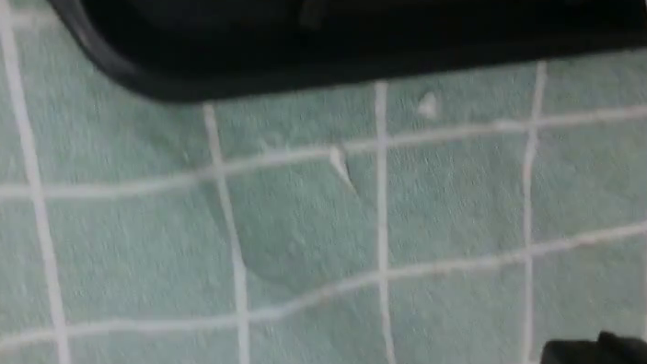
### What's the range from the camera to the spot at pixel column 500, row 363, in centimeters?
approx. 29.8 centimeters

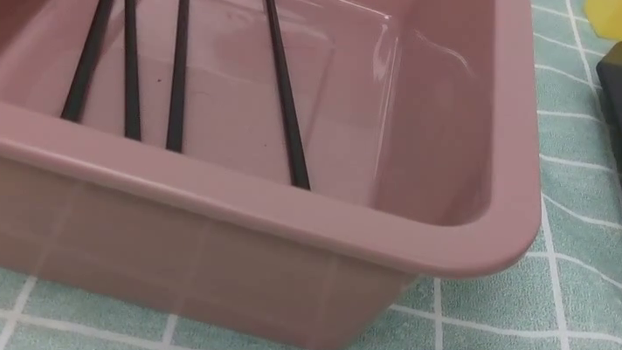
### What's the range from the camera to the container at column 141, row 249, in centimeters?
approx. 22.4 centimeters

